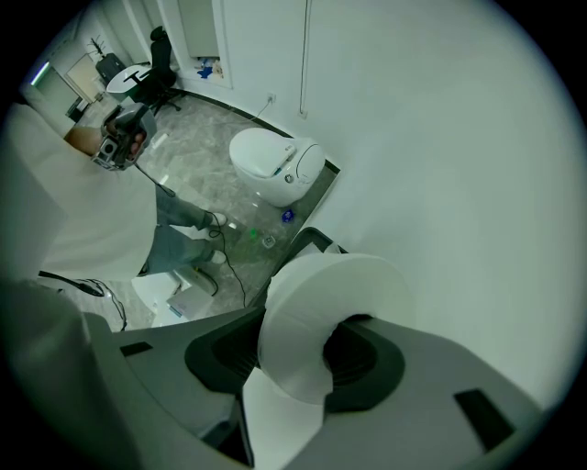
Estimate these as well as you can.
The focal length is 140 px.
Operator: Is the spot at (347, 279) nearer than 10 centimetres to the camera or not?
Robot: Yes.
Operator: How far into the scene is the spot at (313, 361), counting from the camera? Use cm. Roughly is fine.
Robot: 7 centimetres.
Operator: Where in the image do you see the toilet paper roll, and how far from the camera (in cm)?
Robot: (317, 295), 7 centimetres
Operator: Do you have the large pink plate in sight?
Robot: No.
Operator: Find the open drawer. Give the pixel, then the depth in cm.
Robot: I don't see the open drawer anywhere in the frame.
